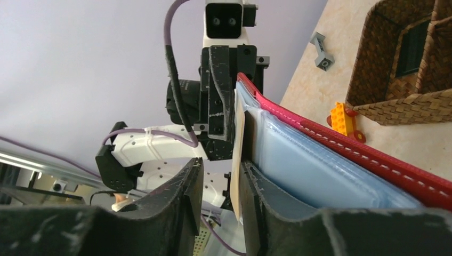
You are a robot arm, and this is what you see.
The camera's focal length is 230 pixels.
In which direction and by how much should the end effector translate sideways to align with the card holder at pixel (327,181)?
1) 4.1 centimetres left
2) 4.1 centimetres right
2
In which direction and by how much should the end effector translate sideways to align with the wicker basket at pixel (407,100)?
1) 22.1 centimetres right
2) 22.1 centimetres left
1
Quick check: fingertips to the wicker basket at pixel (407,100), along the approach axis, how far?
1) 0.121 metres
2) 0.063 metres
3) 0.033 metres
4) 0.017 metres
1
